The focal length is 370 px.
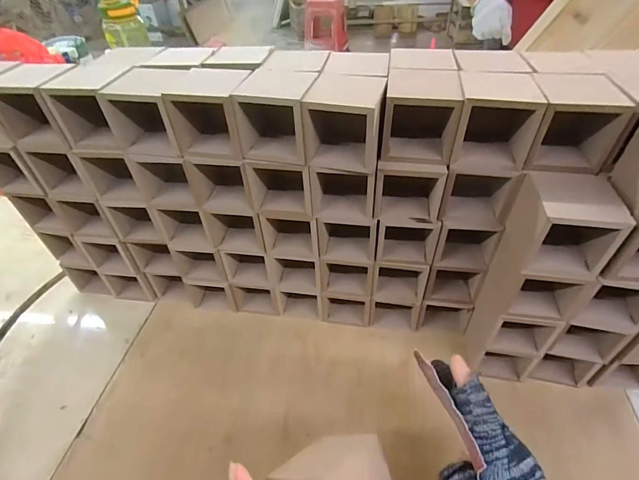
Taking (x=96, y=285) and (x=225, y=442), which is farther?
(x=96, y=285)

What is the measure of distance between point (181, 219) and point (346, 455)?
0.33 m

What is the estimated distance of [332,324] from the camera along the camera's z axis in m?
0.49

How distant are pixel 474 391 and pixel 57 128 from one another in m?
0.44

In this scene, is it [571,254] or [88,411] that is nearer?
[571,254]

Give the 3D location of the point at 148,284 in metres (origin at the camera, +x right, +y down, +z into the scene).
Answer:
(-0.235, 0.062, 0.516)

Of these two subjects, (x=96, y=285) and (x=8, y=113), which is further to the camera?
(x=96, y=285)

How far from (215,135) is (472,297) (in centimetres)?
33.9

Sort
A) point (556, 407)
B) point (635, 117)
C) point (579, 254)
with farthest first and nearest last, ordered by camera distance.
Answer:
point (556, 407)
point (579, 254)
point (635, 117)

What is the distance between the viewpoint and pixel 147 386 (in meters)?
0.45

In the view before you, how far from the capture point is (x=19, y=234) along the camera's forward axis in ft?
2.10

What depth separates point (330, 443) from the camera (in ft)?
0.91

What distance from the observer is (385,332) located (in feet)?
1.57

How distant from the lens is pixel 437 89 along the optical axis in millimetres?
301

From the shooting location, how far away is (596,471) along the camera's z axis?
0.35 meters

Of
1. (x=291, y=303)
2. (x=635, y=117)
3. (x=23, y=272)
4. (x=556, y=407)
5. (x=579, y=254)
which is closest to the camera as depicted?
(x=635, y=117)

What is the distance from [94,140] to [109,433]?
0.31 metres

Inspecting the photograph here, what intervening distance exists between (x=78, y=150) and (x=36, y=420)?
30.2 centimetres

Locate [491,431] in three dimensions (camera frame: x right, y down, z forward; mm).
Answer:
(118, 131, 249)

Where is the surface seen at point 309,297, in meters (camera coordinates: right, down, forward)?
(-0.014, 0.082, 0.523)

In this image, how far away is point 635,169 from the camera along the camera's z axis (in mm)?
273

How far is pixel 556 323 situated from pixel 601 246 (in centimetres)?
9.5

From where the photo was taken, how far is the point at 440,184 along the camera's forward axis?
0.33m
